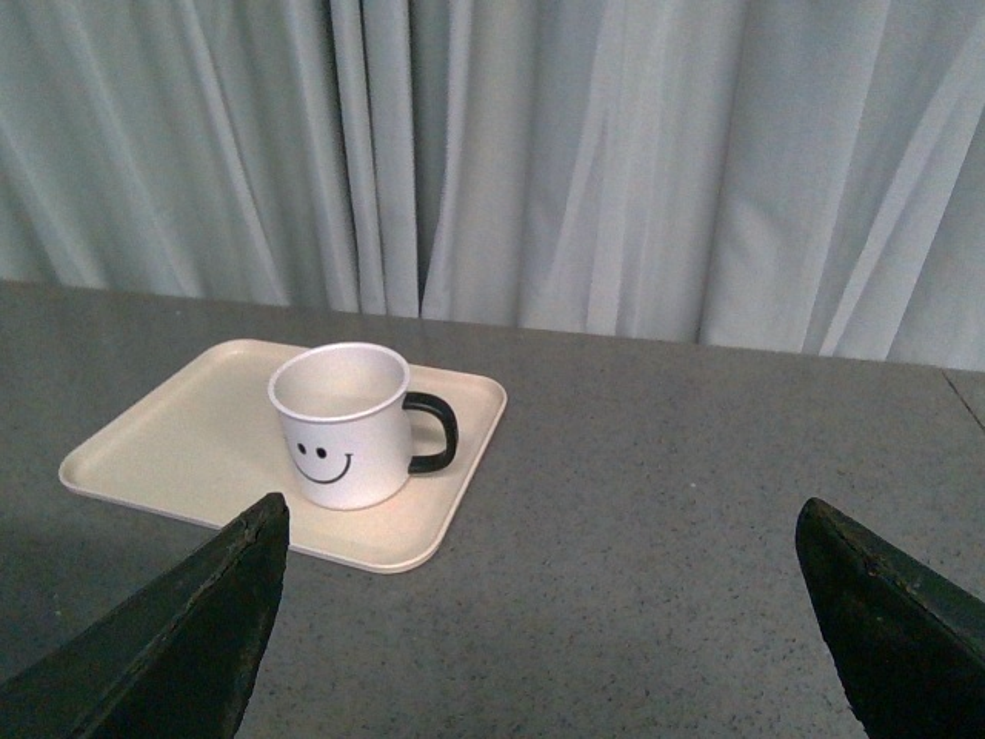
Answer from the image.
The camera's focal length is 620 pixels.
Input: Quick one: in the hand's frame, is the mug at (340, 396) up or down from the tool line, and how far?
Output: Down by 170 millimeters.
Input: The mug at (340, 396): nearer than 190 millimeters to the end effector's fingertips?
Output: No.
